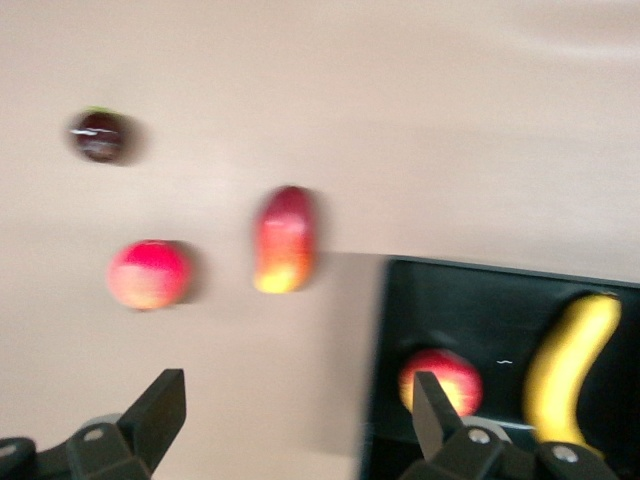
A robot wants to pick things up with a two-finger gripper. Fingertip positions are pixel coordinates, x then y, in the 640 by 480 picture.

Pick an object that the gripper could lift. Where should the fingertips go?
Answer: [[142, 235], [164, 310]]

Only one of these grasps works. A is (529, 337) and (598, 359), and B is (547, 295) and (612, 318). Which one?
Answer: A

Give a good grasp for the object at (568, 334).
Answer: [[525, 346], [589, 373]]

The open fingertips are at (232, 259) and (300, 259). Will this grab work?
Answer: No

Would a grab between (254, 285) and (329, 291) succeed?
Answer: No

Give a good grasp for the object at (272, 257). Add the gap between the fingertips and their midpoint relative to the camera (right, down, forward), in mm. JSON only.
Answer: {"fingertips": [[253, 238], [323, 240]], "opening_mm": 80, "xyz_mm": [-40, -5, 435]}

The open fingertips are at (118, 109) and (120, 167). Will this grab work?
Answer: Yes

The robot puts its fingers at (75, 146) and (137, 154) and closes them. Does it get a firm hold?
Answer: Yes

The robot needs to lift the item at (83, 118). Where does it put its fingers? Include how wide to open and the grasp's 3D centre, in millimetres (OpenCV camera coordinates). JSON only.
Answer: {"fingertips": [[100, 171], [115, 105]], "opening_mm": 80, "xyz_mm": [-258, -126, 460]}

